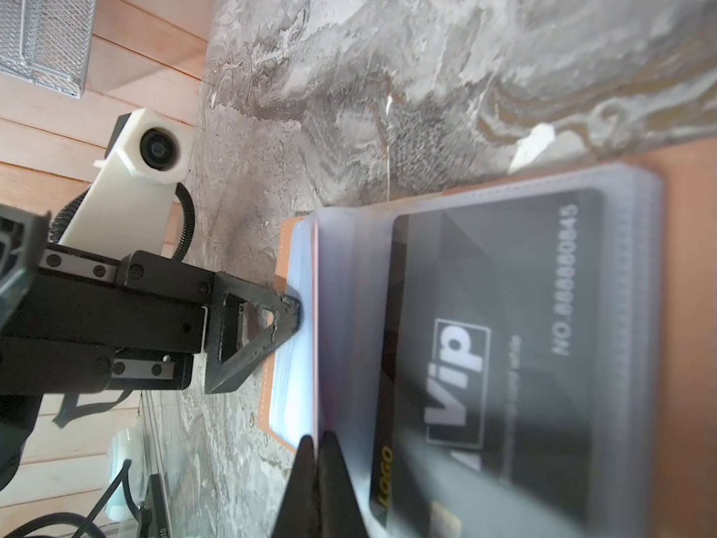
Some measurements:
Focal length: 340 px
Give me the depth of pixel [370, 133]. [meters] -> About 0.141 m.
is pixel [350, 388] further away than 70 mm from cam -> Yes.
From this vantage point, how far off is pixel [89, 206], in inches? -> About 6.3 in.
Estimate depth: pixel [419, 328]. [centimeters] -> About 10.0 cm.
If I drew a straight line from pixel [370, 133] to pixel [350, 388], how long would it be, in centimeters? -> About 9.5 cm.
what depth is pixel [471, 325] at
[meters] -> About 0.089 m.
